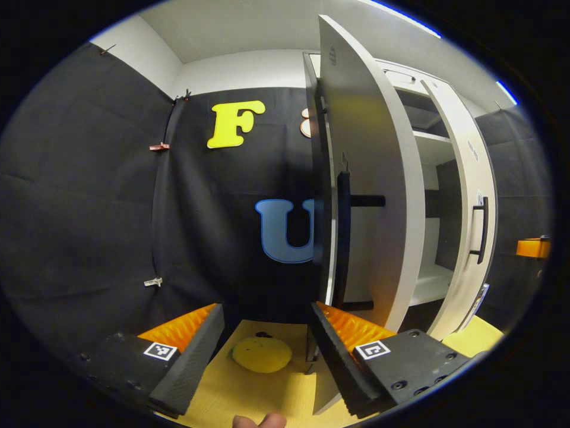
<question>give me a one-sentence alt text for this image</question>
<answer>Fisheye view of a gripper in front of an open white cabinet, with big letters on a black cloth backdrop.</answer>
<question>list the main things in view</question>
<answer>open cabinet, wall letters, black cloth, clips, gripper jaws, yellow oval item</answer>
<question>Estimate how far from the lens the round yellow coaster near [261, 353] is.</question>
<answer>0.469 meters</answer>
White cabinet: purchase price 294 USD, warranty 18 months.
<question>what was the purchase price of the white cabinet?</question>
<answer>294 USD</answer>
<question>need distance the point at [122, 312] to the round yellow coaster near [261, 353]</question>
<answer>0.554 meters</answer>
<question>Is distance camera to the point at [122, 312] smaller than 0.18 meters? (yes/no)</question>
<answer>no</answer>
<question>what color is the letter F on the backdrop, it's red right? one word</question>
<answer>Yellow</answer>
